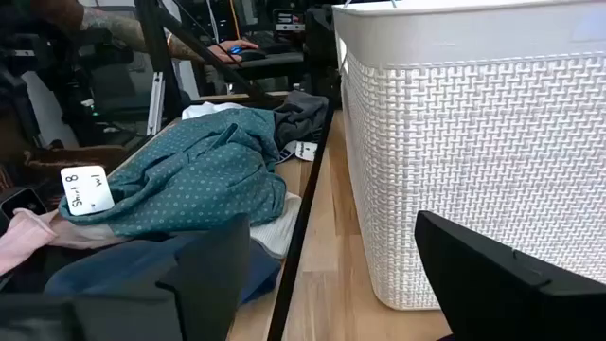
Q1. closer to camera: pixel (117, 326) or pixel (283, 60)?
A1. pixel (117, 326)

Q2. What's the length of the vector from pixel (283, 60) to pixel (586, 249), in millimetres?
A2. roughly 964 mm

Q3. What's the camera's distance to pixel (506, 204), in millimetres?
A3. roughly 183 mm

